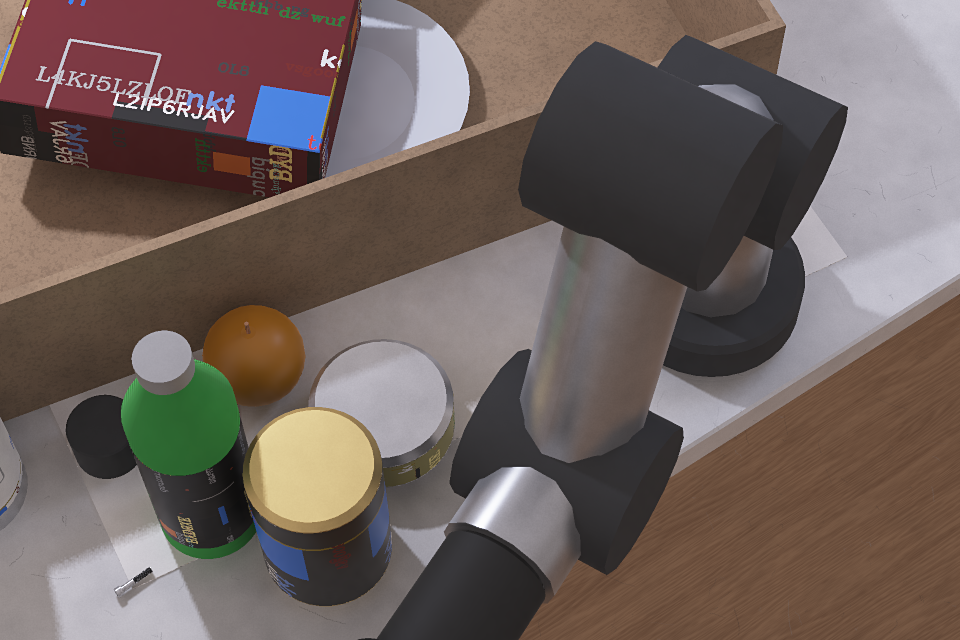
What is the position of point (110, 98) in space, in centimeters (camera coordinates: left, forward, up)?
(22.5, 116.3, 13.5)

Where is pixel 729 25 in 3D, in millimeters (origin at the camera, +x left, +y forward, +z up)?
(-158, 1209, 186)

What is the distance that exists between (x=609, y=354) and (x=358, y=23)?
1.386 feet

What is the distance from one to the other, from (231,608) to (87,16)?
1.263 ft

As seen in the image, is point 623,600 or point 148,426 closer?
point 148,426

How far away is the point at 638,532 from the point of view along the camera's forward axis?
3.386 feet

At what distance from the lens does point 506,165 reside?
3.751 ft

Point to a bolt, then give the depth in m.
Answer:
(131, 582), 1.090 m

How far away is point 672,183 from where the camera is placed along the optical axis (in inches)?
33.55

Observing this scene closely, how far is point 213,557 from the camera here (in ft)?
3.613

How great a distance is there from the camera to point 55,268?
120.1 cm

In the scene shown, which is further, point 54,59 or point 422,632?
point 54,59

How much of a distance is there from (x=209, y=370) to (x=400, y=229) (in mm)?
198

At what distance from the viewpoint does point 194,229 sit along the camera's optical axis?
1.074m

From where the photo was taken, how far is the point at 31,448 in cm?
114.1

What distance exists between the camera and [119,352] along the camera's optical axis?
1.139 metres

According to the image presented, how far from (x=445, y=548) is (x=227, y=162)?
32.7cm

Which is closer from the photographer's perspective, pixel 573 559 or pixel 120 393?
pixel 573 559

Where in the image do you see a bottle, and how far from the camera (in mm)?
(188, 447), 988 mm
